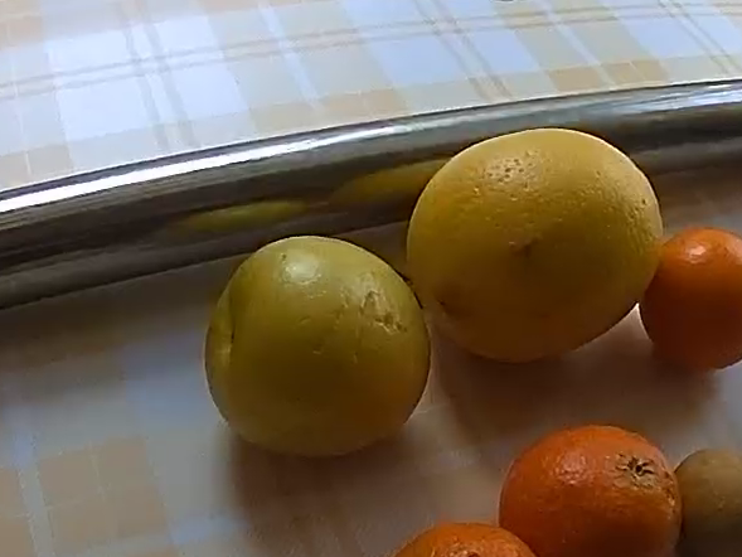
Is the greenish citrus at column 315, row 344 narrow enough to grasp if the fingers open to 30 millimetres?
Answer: no
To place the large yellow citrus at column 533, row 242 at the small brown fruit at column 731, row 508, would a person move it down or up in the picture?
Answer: down
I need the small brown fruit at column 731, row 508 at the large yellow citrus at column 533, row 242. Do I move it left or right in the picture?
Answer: left
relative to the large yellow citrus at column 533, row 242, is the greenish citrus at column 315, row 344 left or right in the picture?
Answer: left
